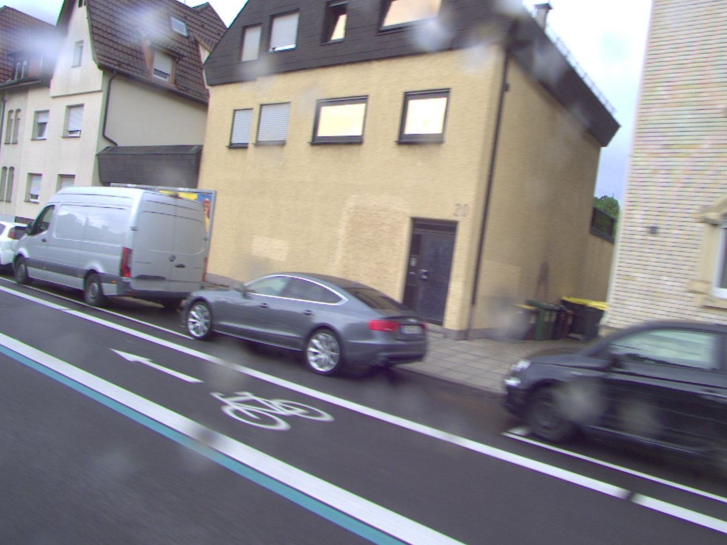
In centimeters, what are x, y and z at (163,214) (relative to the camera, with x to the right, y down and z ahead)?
(-424, -119, 1148)

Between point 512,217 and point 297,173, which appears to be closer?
point 512,217

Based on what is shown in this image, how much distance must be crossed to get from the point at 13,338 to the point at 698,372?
27.7ft

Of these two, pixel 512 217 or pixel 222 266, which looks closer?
pixel 512 217

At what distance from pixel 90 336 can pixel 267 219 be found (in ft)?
28.2

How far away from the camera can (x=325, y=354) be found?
24.7ft

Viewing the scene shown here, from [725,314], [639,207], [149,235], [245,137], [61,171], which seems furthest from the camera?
[61,171]

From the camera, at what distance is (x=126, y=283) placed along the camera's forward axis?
1098cm

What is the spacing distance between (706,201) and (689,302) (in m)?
1.77

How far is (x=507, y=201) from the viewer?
12971mm

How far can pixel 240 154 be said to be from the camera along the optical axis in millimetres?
17928

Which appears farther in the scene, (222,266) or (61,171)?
(61,171)

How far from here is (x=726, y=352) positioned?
4.68 metres

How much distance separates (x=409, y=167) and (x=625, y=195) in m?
5.24

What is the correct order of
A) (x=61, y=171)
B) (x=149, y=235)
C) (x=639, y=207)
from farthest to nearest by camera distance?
1. (x=61, y=171)
2. (x=149, y=235)
3. (x=639, y=207)

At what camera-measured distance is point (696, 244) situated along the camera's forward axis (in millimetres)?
8801

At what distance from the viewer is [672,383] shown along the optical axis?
480cm

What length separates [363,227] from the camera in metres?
13.8

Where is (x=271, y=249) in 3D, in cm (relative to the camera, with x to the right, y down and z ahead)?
(-282, -69, 1620)

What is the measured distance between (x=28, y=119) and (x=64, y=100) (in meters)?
4.99

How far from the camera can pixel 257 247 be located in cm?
1665

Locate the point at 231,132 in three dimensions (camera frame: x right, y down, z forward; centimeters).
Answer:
(-452, -465, 1836)

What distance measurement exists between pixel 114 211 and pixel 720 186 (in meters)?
11.9
